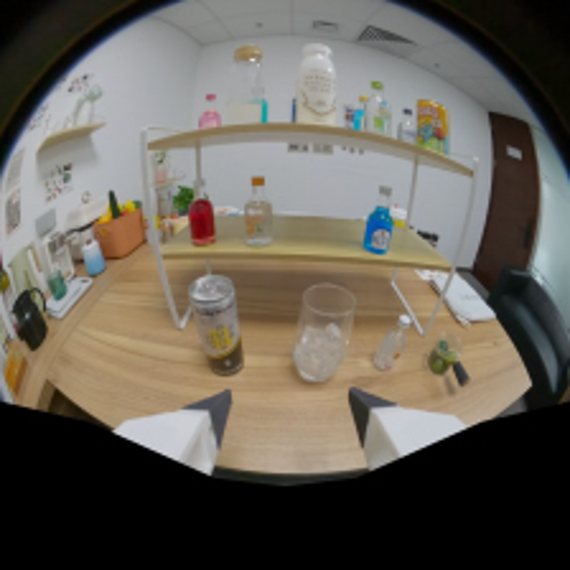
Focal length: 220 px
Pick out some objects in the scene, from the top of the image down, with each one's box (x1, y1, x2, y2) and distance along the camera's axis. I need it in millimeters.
- small clear glass bottle: [198, 94, 221, 130], 284 mm
- white bottle: [397, 109, 417, 145], 278 mm
- two-tier wooden shelf rack: [140, 122, 478, 336], 345 mm
- small clear glass bottle: [244, 176, 272, 247], 281 mm
- red liquid bottle: [188, 181, 216, 244], 284 mm
- blue liquid bottle: [364, 186, 394, 254], 287 mm
- orange basket: [94, 209, 145, 260], 602 mm
- glass cup with ice: [293, 282, 356, 382], 229 mm
- white bottle: [374, 316, 412, 372], 288 mm
- small jar of green fruit: [428, 331, 463, 377], 284 mm

